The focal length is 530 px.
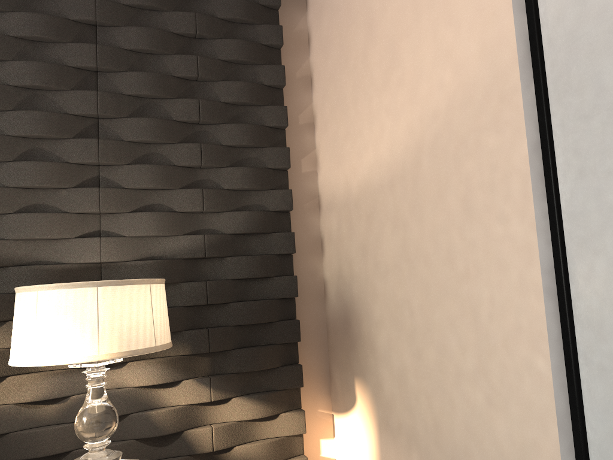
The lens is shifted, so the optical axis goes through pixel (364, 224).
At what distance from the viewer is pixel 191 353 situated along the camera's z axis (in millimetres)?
2177

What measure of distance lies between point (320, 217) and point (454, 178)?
115cm

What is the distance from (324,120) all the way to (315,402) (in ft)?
4.34

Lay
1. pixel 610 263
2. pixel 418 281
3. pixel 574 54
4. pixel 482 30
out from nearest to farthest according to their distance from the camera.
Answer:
pixel 610 263, pixel 574 54, pixel 482 30, pixel 418 281

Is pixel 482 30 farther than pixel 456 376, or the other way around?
pixel 456 376

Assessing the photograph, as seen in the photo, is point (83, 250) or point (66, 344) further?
point (83, 250)

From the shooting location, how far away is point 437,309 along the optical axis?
1.61 m

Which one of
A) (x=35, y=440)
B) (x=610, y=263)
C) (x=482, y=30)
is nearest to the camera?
(x=610, y=263)

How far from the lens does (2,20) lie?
2054 millimetres

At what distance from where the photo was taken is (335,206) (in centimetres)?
238

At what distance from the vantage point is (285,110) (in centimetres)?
248

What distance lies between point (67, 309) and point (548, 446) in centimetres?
132

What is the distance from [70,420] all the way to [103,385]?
0.47 metres

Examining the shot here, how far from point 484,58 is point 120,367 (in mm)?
1767

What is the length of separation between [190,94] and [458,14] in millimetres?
1347

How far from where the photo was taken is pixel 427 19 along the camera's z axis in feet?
5.35

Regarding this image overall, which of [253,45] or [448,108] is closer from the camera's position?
[448,108]

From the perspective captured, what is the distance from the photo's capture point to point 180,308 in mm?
2187

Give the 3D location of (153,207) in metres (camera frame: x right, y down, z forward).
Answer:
(-0.89, -0.07, 2.21)

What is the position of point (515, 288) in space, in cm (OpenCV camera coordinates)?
(37, 16, 129)

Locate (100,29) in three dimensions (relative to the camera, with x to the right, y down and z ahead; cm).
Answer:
(-111, -82, 222)

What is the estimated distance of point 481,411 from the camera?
142 centimetres

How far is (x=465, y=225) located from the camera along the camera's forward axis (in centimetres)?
147
